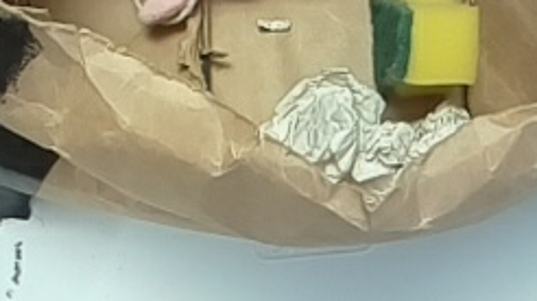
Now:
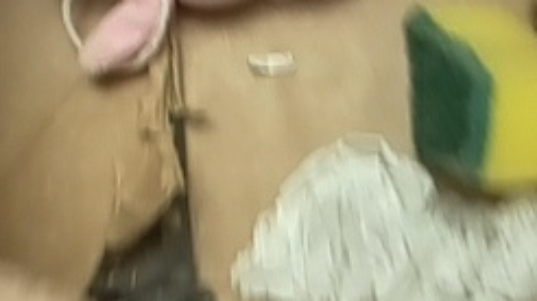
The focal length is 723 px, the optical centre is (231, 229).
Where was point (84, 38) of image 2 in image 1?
[143, 1]
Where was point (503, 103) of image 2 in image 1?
[417, 25]
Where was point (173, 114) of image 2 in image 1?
[202, 55]
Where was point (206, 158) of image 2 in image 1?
[224, 87]
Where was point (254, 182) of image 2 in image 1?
[259, 108]
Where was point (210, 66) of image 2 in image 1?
[230, 26]
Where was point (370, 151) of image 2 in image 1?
[340, 80]
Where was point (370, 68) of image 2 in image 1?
[345, 32]
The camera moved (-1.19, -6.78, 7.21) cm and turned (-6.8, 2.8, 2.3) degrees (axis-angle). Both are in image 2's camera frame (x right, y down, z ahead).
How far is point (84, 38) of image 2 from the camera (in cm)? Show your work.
Match in image 1: (143, 1)
Lens distortion: small
Corrected for the turn = (143, 1) rotated by (6.8, -2.8, -2.3) degrees = (91, -95)
Disparity in y = -95 - 38 = -133 px
Pixels from centre = -95 - 229 = -324 px
Depth = (focal length × move down - pixels from centre × move ahead) / disparity = (723 × (-6.78) - (-324) × 7.21) / (-133) = (-4901.94 - (-2336.04)) / (-133) = -2565.9 / (-133) = 19.3 cm
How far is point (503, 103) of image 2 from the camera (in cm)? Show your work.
Match in image 1: (417, 25)
Lens distortion: small
Corrected for the turn = (417, 25) rotated by (6.8, -2.8, -2.3) degrees = (376, -75)
Disparity in y = -75 - 103 = -178 px
Pixels from centre = -75 - 229 = -304 px
Depth = (focal length × move down - pixels from centre × move ahead) / disparity = (723 × (-6.78) - (-304) × 7.21) / (-178) = (-4901.94 - (-2191.84)) / (-178) = -2710.1 / (-178) = 15.2 cm
